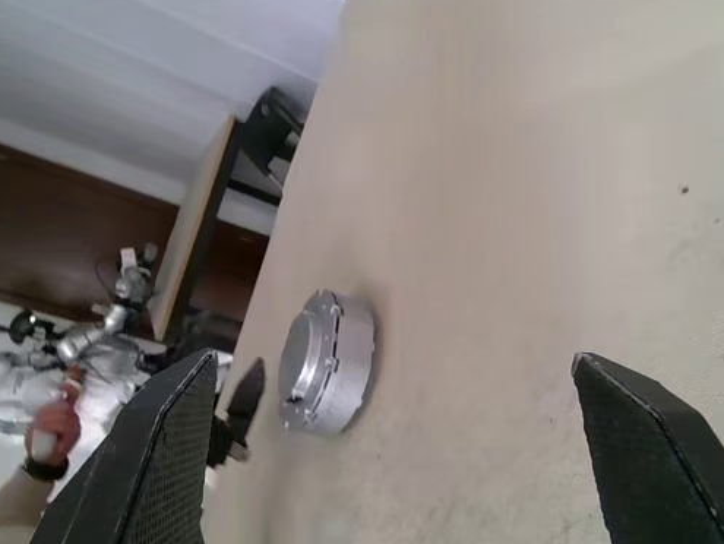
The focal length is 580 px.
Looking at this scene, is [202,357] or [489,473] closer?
[202,357]

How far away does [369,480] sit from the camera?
341mm

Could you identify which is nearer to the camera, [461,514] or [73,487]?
[73,487]

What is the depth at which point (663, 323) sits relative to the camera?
0.662ft

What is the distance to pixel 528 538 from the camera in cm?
22.0

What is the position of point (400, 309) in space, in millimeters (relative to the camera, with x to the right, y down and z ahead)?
(24, 24, 376)

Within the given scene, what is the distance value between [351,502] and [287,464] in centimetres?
11.9

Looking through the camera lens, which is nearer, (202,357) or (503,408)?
(202,357)

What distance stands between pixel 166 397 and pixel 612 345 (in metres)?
0.180

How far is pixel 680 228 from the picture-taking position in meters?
0.209

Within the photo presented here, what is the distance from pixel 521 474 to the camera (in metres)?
0.235

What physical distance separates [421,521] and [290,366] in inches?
6.12

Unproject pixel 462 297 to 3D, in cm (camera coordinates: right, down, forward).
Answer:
(5.4, 1.4, 31.3)

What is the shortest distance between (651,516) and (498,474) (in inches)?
6.86

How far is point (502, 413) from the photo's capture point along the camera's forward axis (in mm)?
256

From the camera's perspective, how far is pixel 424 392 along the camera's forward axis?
31.7cm

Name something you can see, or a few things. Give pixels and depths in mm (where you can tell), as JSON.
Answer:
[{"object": "table", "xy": [557, 155]}, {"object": "lid", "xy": [326, 364], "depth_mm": 371}, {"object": "person", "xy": [8, 395]}]

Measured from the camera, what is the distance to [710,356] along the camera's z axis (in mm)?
183
